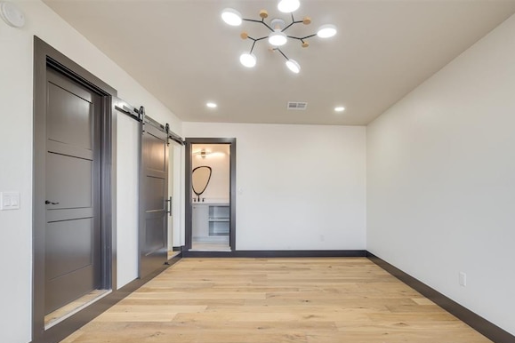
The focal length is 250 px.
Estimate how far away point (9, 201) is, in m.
1.58
